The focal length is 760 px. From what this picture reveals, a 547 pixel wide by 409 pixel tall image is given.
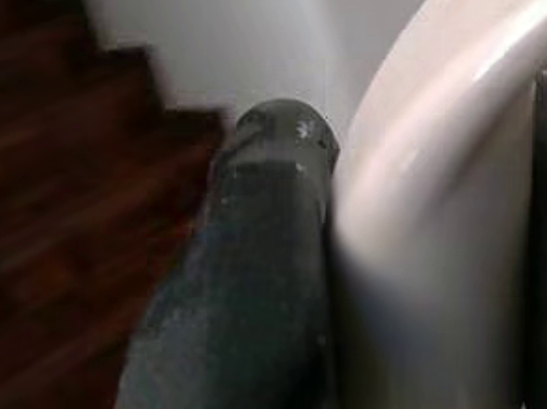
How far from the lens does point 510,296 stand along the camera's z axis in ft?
0.23

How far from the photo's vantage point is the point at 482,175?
61 millimetres

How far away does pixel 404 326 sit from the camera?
0.07 meters

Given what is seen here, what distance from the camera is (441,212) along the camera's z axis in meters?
0.06

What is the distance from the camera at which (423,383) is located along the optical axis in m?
0.07

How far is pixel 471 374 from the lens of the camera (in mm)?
73

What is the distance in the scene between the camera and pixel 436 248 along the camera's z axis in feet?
0.21

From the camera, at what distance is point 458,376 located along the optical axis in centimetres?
7.3

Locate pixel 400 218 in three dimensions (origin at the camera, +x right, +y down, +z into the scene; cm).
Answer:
(1.1, 0.1, 6.4)

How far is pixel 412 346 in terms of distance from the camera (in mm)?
71
